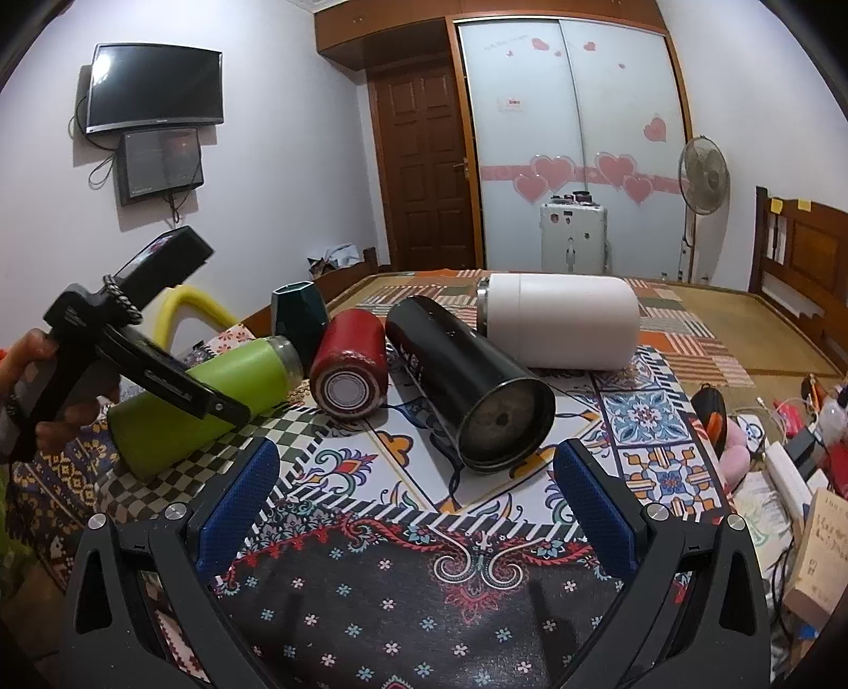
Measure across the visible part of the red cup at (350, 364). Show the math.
Real size ≈ 5.5 cm
Opposite edges: (310, 368), (386, 362)
Size in pixels = √((386 − 310)² + (368 − 362)²) = 76 px
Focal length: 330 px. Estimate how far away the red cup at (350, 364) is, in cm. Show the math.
Distance = focal length × real size ÷ size in pixels = 330 × 5.5 ÷ 76 = 23.9 cm
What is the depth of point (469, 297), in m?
1.043
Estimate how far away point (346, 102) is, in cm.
207.6
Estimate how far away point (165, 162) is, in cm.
81.7
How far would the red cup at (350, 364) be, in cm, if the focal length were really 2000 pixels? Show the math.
Distance = focal length × real size ÷ size in pixels = 2000 × 5.5 ÷ 76 = 144.7 cm
